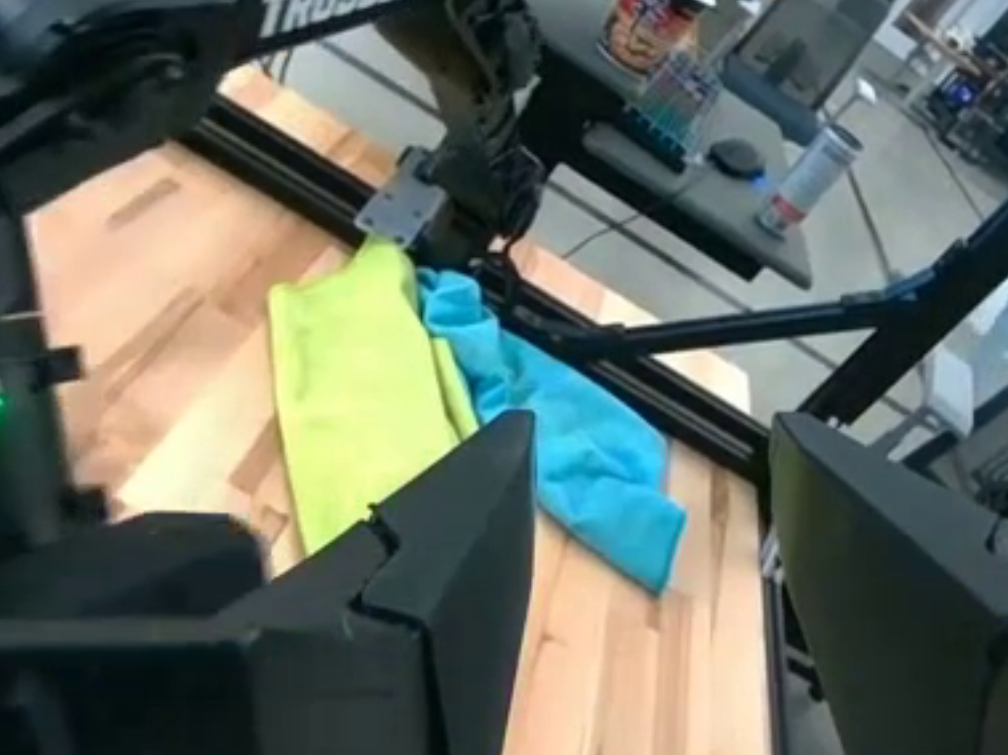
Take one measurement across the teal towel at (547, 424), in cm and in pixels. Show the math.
Actual span ≈ 25.8 cm
Edges: (424, 317), (678, 539)
Span in the image = √((678 - 424)² + (539 - 317)²) = 337 px
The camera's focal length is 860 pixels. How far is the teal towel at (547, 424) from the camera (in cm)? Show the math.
Depth = focal length · actual span / span in the image = 860 · 25.8 / 337 = 65.8 cm
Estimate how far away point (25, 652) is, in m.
0.035
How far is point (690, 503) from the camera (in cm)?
74.2
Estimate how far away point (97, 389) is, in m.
0.506
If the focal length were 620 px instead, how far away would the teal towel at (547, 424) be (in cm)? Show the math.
Depth = focal length · actual span / span in the image = 620 · 25.8 / 337 = 47.5 cm
